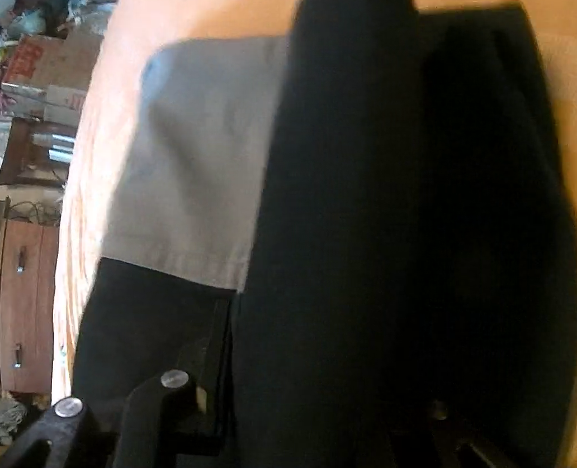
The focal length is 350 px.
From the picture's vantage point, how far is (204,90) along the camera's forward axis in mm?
183

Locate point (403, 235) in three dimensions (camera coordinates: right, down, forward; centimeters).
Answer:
(2.4, 0.0, 7.1)

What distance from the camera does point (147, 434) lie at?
0.202 ft

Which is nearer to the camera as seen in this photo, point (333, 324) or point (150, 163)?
point (333, 324)

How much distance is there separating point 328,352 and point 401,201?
0.116 ft

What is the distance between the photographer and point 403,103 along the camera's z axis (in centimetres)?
7.2

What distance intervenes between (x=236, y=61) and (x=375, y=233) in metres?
0.145

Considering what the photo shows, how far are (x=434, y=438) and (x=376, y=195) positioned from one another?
56 millimetres

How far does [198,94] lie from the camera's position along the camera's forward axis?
0.608 ft

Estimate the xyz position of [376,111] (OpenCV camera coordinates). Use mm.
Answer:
(20, -27, 72)

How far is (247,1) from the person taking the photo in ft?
0.613

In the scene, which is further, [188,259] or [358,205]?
[188,259]

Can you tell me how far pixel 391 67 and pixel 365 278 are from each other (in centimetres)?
4.8

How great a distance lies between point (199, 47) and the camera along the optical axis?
193 millimetres

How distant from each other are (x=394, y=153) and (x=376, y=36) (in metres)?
0.031

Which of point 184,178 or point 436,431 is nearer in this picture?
point 436,431

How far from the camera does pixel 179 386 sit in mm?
81

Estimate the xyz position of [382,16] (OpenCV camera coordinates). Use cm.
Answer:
(2.5, -5.4, 7.2)

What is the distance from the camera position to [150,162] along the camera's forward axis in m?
0.194

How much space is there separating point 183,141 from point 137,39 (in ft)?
1.232

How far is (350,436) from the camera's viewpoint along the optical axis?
6.7 cm
